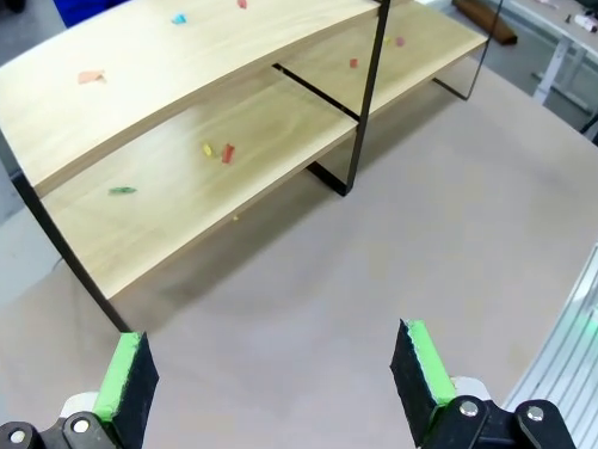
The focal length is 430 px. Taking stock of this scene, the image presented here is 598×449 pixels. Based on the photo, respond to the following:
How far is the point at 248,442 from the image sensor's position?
0.485 meters

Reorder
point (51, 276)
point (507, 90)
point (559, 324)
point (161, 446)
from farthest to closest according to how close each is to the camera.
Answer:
point (507, 90)
point (559, 324)
point (51, 276)
point (161, 446)

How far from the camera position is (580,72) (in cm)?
271.7

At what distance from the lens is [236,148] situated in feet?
1.772

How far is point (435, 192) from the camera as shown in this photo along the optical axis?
0.727 m

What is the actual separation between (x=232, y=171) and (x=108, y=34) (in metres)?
0.220

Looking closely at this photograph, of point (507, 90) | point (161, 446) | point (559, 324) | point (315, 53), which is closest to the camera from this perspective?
point (161, 446)

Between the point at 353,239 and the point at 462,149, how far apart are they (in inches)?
12.40

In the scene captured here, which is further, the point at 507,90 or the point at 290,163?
the point at 507,90

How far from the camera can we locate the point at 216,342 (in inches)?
21.93

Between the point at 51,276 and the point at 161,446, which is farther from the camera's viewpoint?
the point at 51,276

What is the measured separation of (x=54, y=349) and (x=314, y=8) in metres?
0.552

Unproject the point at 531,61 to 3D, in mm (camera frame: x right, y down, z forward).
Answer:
(1681, -1161, 2652)

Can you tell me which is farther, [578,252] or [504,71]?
[504,71]

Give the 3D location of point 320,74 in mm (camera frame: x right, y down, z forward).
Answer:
(35, -229, 637)

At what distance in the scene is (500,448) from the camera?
8.8 centimetres

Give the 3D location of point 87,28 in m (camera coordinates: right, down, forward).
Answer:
(-0.218, -0.207, 0.384)

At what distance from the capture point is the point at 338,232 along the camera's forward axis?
667 millimetres

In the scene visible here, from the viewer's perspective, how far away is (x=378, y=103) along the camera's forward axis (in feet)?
1.990

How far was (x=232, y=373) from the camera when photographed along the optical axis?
1.755ft

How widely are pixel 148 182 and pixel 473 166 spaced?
580 millimetres

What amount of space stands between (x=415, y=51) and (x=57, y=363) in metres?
0.750

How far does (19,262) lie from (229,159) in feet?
4.200
